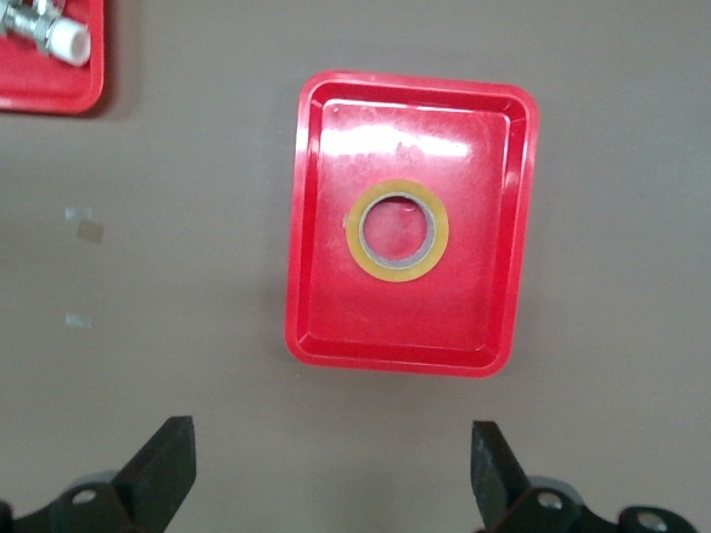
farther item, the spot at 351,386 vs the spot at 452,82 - The spot at 351,386
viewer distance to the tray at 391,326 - 57.2 centimeters
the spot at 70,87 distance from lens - 54.0 centimeters
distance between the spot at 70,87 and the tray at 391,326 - 46.4 centimeters
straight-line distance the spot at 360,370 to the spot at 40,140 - 46.7 centimeters
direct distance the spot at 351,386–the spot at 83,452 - 35.5 centimeters
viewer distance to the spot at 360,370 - 58.4 centimeters
